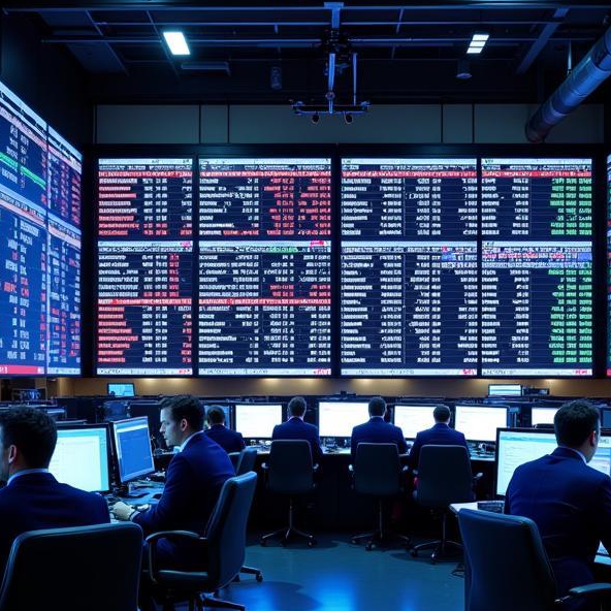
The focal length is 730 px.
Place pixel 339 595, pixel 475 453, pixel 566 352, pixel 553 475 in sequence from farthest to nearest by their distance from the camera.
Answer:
pixel 566 352, pixel 475 453, pixel 339 595, pixel 553 475

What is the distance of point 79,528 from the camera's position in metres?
1.88

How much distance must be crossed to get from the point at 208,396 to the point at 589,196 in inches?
190

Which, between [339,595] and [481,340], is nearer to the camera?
[339,595]

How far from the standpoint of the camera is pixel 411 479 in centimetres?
605

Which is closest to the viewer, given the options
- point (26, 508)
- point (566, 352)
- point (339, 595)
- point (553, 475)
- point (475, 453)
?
point (26, 508)

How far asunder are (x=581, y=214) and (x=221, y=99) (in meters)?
4.28

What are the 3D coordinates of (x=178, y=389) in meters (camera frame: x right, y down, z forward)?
(-1.47, 0.98, 8.44)

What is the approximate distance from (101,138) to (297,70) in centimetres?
241

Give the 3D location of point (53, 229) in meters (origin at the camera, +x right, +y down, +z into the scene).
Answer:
(-2.50, -0.73, 7.43)

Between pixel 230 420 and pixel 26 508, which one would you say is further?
pixel 230 420

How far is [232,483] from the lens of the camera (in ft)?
9.76

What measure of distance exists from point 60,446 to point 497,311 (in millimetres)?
5774

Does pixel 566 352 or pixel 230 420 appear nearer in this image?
pixel 230 420

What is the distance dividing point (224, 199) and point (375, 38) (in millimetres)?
2338

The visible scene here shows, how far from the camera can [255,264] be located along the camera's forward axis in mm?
8241

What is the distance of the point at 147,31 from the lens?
743 cm

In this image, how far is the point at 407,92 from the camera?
8.55m

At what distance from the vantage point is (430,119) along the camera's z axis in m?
8.68

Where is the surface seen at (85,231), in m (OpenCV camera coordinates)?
(-2.45, -0.80, 8.33)

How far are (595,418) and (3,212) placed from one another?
5.33 metres

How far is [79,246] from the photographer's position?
8190 millimetres

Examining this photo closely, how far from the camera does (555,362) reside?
319 inches
